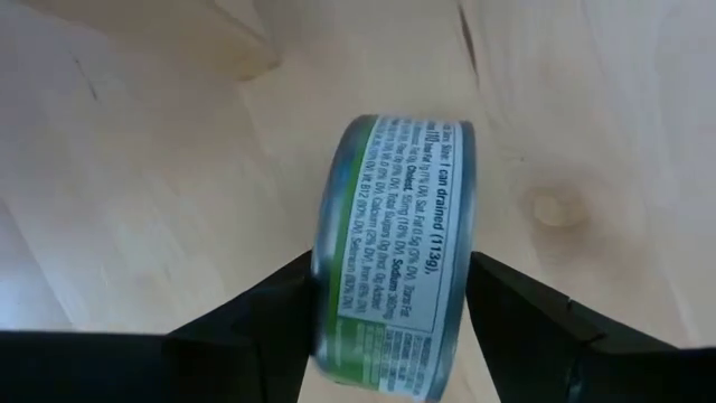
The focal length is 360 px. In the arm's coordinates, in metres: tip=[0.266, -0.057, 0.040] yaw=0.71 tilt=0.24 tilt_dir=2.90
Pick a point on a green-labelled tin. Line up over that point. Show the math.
Green-labelled tin: at (394, 252)
Where the gripper would land: (394, 268)
Offset right in the picture ~ 0.001 m
Offset up in the picture ~ 0.011 m
Picture right, in the arm's axes = (cos(yaw), sin(yaw)) = (cos(0.71), sin(0.71)) = (0.758, 0.652)
Picture up, in the arm's axes = (-sin(yaw), cos(yaw)) = (-0.652, 0.758)
Move = offset right * picture right + offset up * picture up = 0.001 * (0.758, 0.652) + 0.011 * (-0.652, 0.758) = (-0.006, 0.009) m
Target = tip + move = (0.266, -0.057) + (-0.006, 0.009) = (0.260, -0.048) m
Length of the move = sqrt((-0.006)**2 + 0.009**2) = 0.011 m
Lined up already (within 0.02 m)? 0.011 < 0.02, so yes
